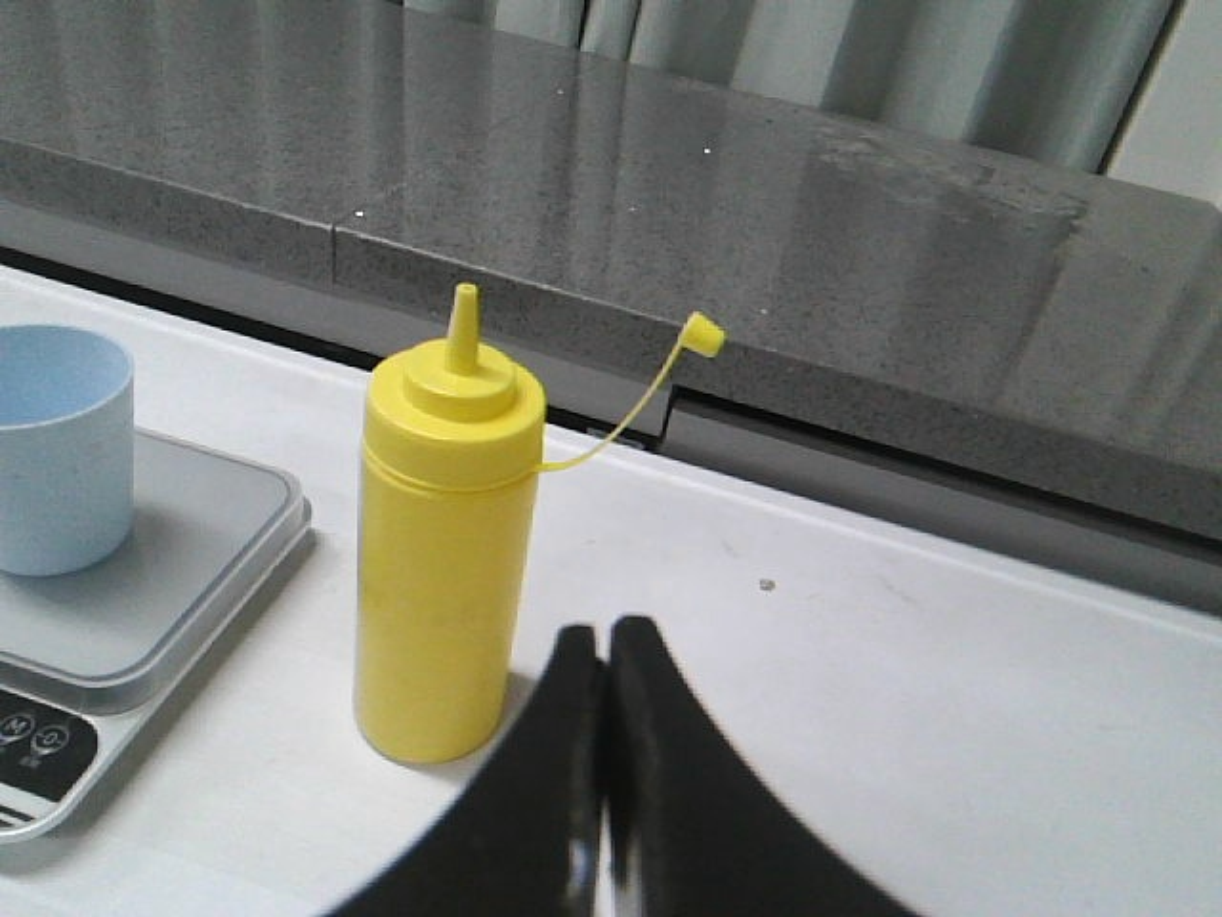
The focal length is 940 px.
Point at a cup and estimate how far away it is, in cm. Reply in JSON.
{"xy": [65, 377], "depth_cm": 38.8}
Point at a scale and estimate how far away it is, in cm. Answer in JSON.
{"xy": [100, 640], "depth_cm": 36.3}
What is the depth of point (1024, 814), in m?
0.413
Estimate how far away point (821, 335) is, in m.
0.564
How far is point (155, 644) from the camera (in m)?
0.366
